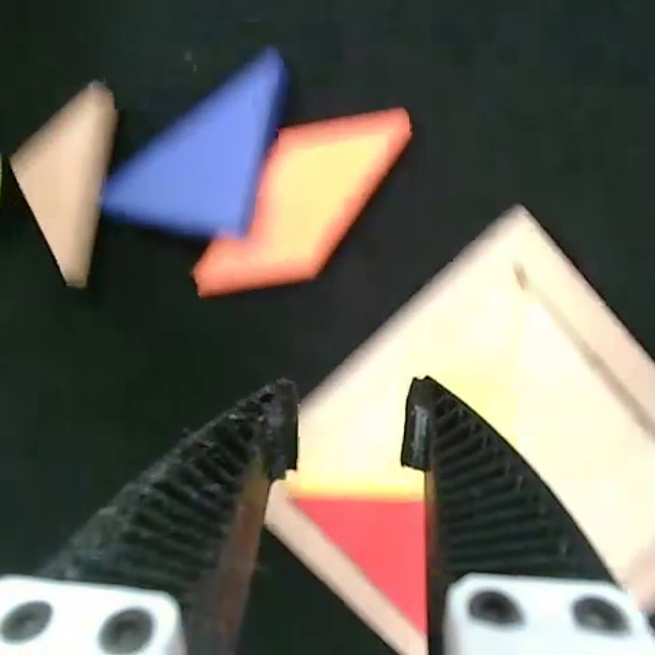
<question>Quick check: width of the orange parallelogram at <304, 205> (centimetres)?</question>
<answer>I'd say 3.0 centimetres.</answer>
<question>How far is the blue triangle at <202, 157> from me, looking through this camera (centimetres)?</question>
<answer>17.6 centimetres or so.</answer>
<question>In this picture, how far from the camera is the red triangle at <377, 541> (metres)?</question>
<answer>Around 0.206 metres.</answer>
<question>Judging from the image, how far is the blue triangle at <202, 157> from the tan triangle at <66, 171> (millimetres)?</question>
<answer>Looks like 42 millimetres.</answer>
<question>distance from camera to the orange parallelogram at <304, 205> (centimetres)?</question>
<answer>It's roughly 17.9 centimetres from the lens.</answer>
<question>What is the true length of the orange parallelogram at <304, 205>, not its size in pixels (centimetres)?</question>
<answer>My estimate is 6.4 centimetres.</answer>
